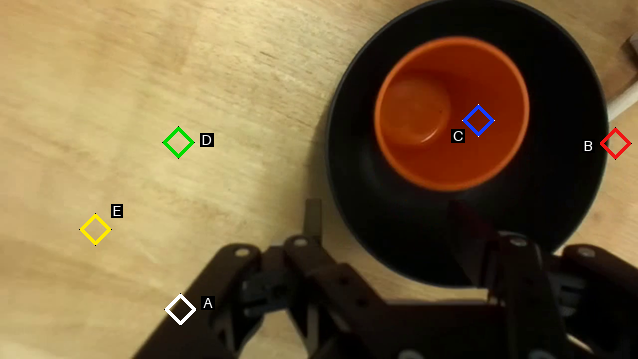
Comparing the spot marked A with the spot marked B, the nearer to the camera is the spot marked A.
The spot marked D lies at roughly 263 millimetres from the camera.
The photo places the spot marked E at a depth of 267 millimetres.
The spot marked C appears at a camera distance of 239 millimetres.
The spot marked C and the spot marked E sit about 279 millimetres from each other.
